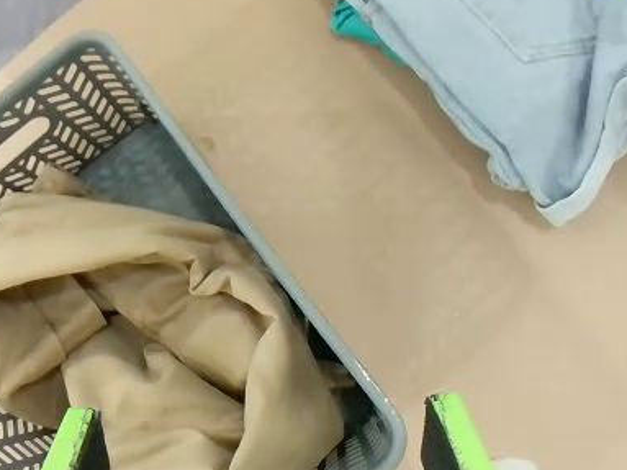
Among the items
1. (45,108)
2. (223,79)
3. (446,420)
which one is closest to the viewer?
(446,420)

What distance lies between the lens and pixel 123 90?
0.392 metres

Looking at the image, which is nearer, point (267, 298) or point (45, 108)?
point (267, 298)

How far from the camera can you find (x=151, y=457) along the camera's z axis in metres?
0.296

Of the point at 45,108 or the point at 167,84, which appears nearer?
the point at 45,108

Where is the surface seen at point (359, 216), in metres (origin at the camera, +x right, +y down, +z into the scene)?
(0.033, -0.012, 0.420)

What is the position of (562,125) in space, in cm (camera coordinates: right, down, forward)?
(16.4, -6.8, 36.2)

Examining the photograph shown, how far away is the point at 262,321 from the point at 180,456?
0.093 meters

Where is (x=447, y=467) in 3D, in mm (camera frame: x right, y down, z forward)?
(27, 46, 110)

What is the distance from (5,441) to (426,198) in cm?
32.9

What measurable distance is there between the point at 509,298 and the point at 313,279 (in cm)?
13.9

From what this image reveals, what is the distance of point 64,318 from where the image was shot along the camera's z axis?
14.44 inches

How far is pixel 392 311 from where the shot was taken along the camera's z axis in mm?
408

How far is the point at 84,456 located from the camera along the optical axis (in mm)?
110

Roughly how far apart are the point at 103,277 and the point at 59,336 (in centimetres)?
5.0

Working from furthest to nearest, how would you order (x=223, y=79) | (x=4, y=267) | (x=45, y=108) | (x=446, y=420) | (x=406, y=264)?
(x=223, y=79) → (x=406, y=264) → (x=45, y=108) → (x=4, y=267) → (x=446, y=420)

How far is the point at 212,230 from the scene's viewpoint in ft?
1.208

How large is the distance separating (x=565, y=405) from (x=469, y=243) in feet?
0.449

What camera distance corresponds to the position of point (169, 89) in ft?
1.469

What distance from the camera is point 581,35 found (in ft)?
1.199

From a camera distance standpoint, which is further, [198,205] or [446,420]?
[198,205]

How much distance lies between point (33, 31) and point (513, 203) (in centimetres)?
145.9

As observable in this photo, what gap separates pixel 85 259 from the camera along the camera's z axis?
32.2cm
